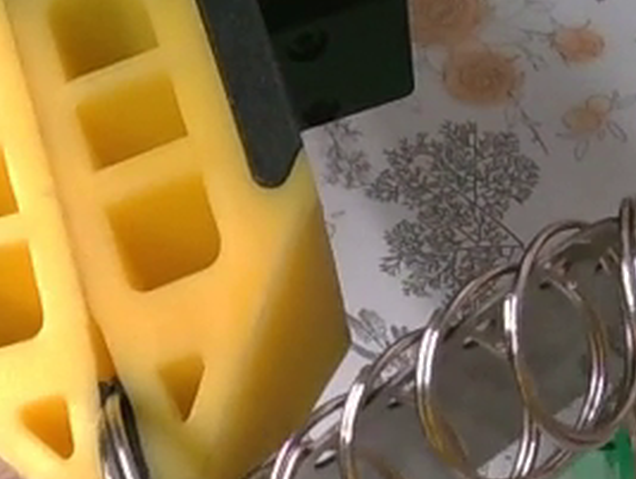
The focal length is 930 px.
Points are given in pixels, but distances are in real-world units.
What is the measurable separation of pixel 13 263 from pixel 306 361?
0.107 feet

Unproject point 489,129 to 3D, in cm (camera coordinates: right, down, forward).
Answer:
(6.2, -4.0, 35.4)

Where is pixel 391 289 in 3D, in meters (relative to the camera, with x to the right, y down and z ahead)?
(0.024, 0.017, 0.317)

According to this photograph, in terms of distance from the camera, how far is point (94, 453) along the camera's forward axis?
0.087 metres

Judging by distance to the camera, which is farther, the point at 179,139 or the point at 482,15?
the point at 482,15

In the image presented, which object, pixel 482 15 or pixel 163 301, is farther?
pixel 482 15

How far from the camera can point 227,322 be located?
0.294 ft

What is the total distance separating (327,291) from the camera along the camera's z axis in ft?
0.329

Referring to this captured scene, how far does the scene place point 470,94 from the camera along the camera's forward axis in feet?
1.200

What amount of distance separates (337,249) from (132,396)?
0.244 metres

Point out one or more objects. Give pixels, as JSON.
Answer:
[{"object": "silver wire split-ring keyring", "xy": [515, 380]}]

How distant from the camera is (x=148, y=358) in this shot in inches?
3.50

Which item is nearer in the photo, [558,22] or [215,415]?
[215,415]

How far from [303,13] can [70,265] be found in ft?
0.229

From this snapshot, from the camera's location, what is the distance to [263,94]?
0.314ft

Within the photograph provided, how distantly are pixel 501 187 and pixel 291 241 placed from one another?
25.6 cm

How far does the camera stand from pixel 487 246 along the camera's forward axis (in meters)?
0.324

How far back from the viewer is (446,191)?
0.339m
